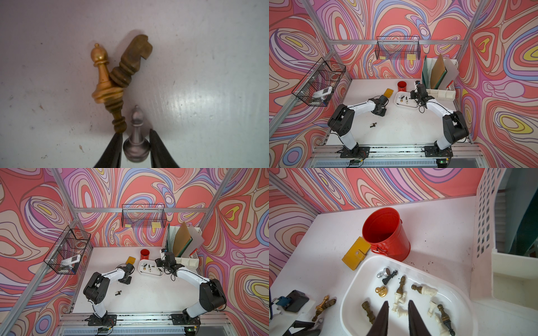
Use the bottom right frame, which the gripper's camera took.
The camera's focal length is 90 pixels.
1. In terms of depth, which comes first from the camera: pixel (x=297, y=278) or the yellow wallet at (x=356, y=253)?
The yellow wallet at (x=356, y=253) is closer to the camera.
2. The storage box at (x=359, y=289) is how far from the camera?
10.0 inches from the camera.
3. distance from camera to pixel (x=385, y=215)?
It's roughly 9.9 inches from the lens.
4. For my depth test, please say which of pixel (x=482, y=329) and pixel (x=333, y=273) is the farther object.
pixel (x=333, y=273)
5. How far off is pixel (x=393, y=204) from whoever took this picture?
Somewhere near 17.2 inches.
6. Answer this for the image: pixel (x=490, y=248) closer to the camera than pixel (x=406, y=302)?
yes
